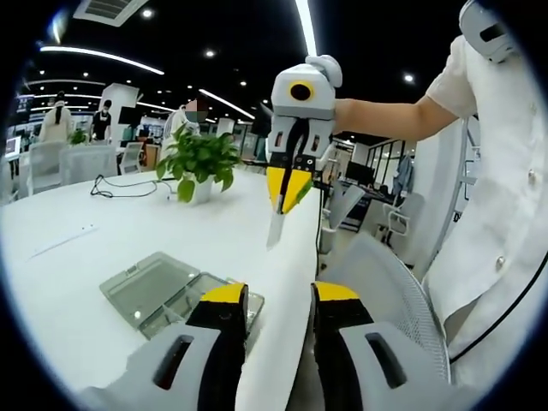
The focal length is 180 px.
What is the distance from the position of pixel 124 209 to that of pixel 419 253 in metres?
2.543

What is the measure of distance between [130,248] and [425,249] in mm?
2365

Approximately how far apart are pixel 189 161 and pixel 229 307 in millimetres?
636

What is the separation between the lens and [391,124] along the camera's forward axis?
26.7 cm

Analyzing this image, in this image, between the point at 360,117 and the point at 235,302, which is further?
the point at 360,117

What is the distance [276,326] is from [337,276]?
158 mm

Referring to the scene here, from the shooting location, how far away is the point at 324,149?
0.624 feet

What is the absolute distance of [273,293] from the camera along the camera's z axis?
321 mm

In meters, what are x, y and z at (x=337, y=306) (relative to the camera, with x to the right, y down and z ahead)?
(0.030, 0.051, 0.077)

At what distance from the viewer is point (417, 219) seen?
72.05 inches

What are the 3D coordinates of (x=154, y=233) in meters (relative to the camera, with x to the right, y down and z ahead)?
(-0.333, 0.078, 0.401)

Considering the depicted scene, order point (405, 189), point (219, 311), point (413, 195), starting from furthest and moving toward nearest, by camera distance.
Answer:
point (405, 189) → point (413, 195) → point (219, 311)

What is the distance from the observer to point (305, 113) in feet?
0.650

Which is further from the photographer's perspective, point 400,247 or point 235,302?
point 400,247

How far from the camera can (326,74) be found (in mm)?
164

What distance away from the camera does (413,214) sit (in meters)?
1.951

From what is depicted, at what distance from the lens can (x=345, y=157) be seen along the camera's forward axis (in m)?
5.282
